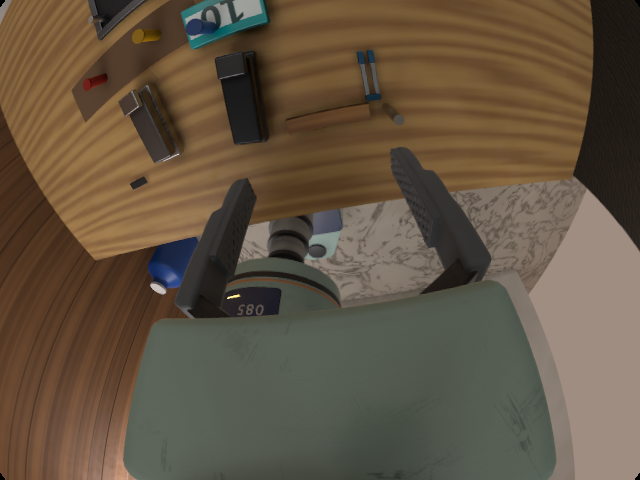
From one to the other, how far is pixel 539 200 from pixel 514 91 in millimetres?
1591

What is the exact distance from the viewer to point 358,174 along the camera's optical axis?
0.44 meters

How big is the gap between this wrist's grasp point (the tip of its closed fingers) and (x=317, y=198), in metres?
0.35

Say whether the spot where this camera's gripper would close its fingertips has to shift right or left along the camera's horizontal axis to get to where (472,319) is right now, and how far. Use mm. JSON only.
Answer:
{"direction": "right", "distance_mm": 27}

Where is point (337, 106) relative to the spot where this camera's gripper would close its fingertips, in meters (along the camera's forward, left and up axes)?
(0.219, -0.029, 0.182)

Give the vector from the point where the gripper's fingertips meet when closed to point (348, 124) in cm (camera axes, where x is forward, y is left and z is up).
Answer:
(24.1, -4.9, 15.9)

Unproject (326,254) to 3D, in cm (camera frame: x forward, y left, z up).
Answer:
(131.5, -3.6, -8.0)

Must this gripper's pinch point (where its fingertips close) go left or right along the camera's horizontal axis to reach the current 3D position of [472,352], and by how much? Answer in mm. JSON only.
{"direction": "right", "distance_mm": 25}

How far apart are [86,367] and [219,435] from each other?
158.7 cm

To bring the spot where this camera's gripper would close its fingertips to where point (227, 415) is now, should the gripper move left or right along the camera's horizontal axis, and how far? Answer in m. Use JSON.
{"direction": "left", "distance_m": 0.016}

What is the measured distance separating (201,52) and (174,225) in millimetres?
421

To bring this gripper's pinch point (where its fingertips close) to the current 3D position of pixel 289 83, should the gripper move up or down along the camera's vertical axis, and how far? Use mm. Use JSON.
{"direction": "up", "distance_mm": 212}

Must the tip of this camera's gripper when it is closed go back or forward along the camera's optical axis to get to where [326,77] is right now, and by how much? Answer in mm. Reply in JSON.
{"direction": "forward", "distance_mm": 185}

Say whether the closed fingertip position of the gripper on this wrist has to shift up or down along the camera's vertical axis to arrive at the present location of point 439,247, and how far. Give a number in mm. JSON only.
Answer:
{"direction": "down", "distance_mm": 40}

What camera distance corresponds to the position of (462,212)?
74 mm

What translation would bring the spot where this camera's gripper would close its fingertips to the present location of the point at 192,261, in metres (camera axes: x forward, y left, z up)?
(-0.043, 0.051, -0.046)

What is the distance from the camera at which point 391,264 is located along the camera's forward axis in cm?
173.0

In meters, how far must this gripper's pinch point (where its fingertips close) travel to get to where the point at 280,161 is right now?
0.32

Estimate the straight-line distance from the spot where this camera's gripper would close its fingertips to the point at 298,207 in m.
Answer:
0.37

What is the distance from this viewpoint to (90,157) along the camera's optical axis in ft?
1.24
